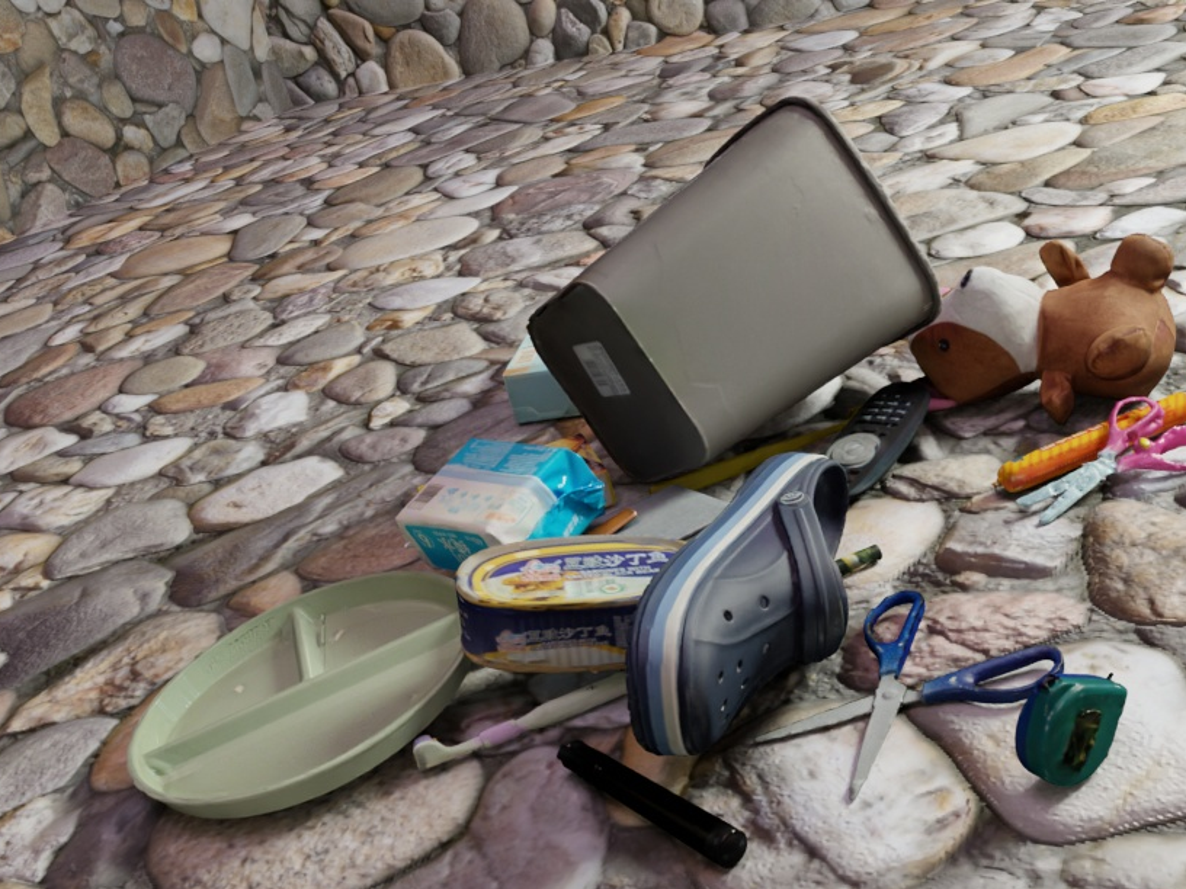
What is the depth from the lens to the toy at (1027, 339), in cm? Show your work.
Edge pixels: (909, 343), (1175, 341)
Real size across the line of sight ≈ 19.4 cm
Apparent size = √((1175 - 909)² + (343 - 341)²) = 266 px
Focal length ≈ 1330 px
Depth = focal length · real size / apparent size = 1330 · 19.4 / 266 = 97.0 cm
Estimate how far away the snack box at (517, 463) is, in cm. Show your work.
Edge pixels: (456, 452), (615, 500)
Real size across the line of sight ≈ 12.7 cm
Apparent size = √((615 - 456)² + (500 - 452)²) = 166 px
Depth = focal length · real size / apparent size = 1330 · 12.7 / 166 = 101.8 cm
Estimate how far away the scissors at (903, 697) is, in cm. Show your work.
Edge pixels: (751, 741), (1062, 660)
Real size across the line of sight ≈ 17.4 cm
Apparent size = √((1062 - 751)² + (741 - 660)²) = 321 px
Depth = focal length · real size / apparent size = 1330 · 17.4 / 321 = 72.1 cm
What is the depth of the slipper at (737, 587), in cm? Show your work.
Edge pixels: (848, 493), (630, 724)
Real size across the line of sight ≈ 17.6 cm
Apparent size = √((848 - 630)² + (724 - 493)²) = 318 px
Depth = focal length · real size / apparent size = 1330 · 17.6 / 318 = 73.6 cm
